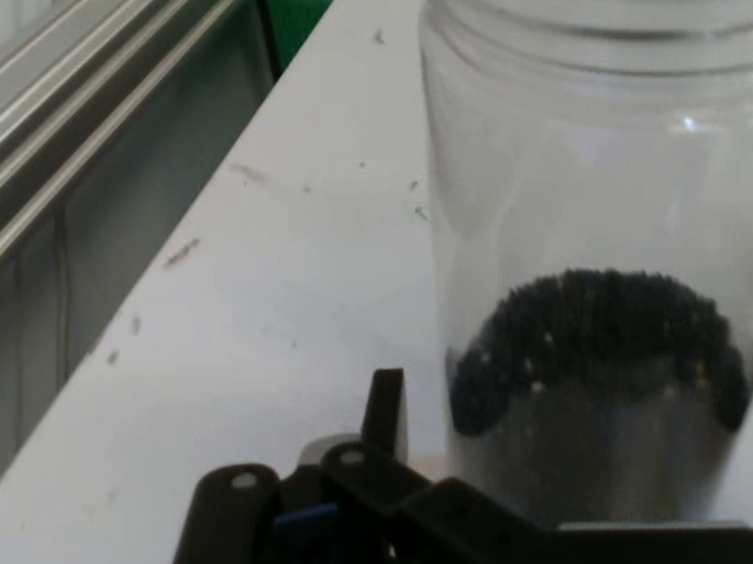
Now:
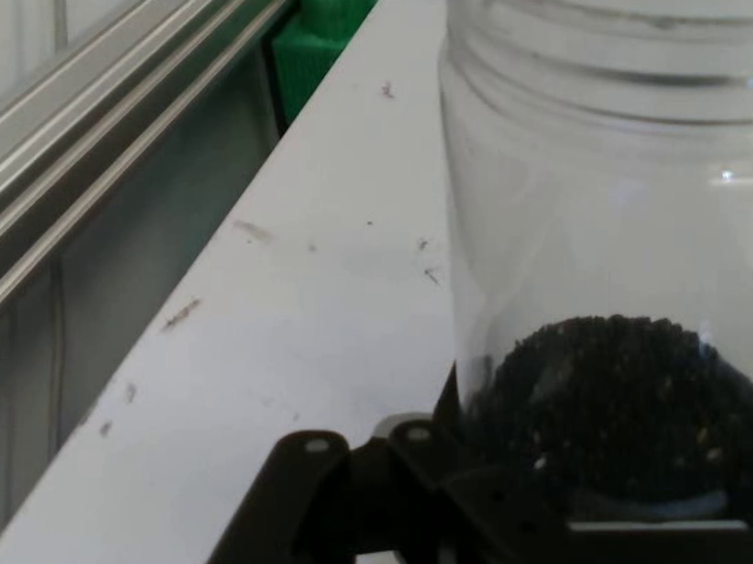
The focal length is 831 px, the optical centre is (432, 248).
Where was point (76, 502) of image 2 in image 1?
[87, 424]
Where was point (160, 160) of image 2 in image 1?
[158, 111]
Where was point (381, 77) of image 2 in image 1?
[372, 25]
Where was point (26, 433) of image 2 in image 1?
[36, 376]
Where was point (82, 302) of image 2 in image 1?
[85, 250]
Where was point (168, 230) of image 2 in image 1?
[168, 181]
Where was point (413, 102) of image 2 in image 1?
[403, 49]
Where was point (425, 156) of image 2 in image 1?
[415, 102]
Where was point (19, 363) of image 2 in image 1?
[27, 308]
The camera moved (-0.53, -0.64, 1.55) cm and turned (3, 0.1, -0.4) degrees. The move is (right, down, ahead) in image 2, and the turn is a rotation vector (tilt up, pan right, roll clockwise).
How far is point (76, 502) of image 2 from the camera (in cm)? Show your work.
In image 1: (87, 424)
Lens distortion: small
With the camera's turn undone = (87, 424) rotated by (-3, -0.1, 0.4) degrees = (80, 468)
Disparity in y = 468 - 502 = -34 px
Pixels from centre = 468 - 248 = 220 px
Depth = (focal length * move down - pixels from centre * move ahead) / disparity = (831 * (-0.64) - 220 * 1.55) / (-34) = (-531.84 - 341) / (-34) = -872.84 / (-34) = 25.7 cm
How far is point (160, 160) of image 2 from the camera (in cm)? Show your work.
In image 1: (158, 111)
Lens distortion: small
With the camera's turn undone = (158, 111) rotated by (-3, -0.1, 0.4) degrees = (159, 153)
Disparity in y = 153 - 160 = -7 px, too small to triangulate
Estimated depth: about 69.0 cm
